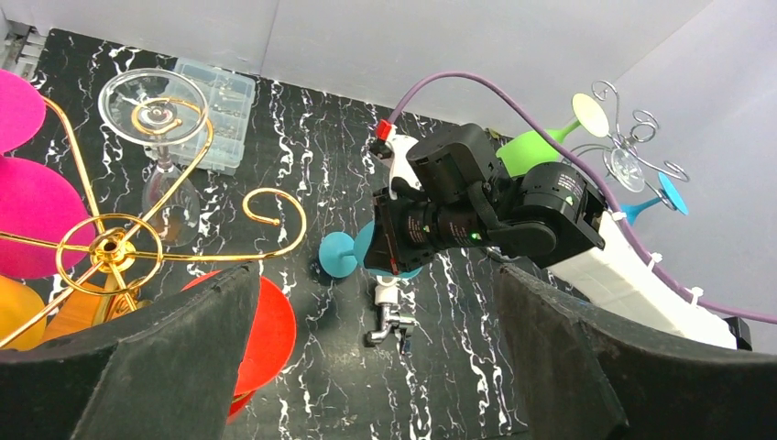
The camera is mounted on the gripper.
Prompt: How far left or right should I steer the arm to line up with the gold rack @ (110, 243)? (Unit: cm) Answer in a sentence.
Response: The TCP must translate sideways to align with the gold rack @ (110, 243), by 16.7 centimetres to the left.

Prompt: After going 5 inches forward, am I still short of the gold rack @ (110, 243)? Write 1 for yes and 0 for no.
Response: 0

